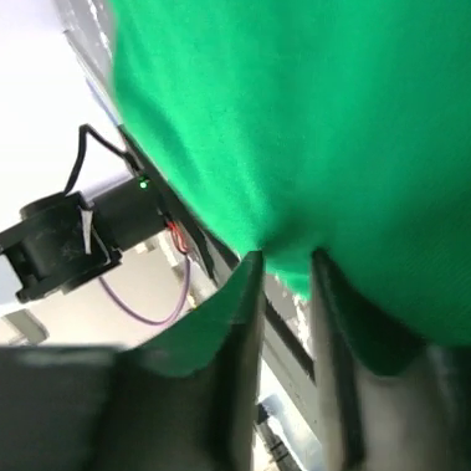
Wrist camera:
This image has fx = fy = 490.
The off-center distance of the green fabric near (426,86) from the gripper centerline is 1.0 inches right.
